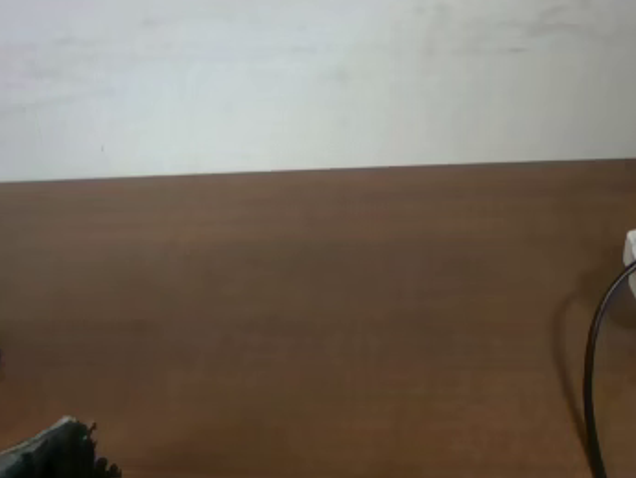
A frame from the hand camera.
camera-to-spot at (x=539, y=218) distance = 49 cm.
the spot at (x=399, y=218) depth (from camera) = 52 cm.
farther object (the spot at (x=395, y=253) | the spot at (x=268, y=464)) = The spot at (x=395, y=253).
